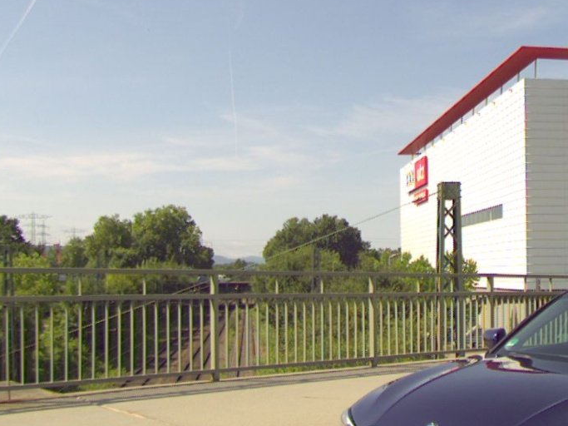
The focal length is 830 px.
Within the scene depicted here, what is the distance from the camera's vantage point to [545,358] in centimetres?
452

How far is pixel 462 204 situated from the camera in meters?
15.1

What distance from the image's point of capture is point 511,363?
4.50 m

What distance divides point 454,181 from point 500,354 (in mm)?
10443

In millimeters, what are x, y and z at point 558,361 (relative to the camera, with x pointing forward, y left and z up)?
(4680, -1590, -823)

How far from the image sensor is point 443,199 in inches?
594

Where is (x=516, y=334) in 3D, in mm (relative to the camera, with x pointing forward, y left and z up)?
(5462, -1563, -781)

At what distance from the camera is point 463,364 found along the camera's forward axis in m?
4.77

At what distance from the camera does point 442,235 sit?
49.3 feet

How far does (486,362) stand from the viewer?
14.8ft

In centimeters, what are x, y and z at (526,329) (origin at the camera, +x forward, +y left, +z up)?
(540, -162, -74)

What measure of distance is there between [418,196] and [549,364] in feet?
36.0

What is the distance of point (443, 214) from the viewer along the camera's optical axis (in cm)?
1502

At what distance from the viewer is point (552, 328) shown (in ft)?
17.3
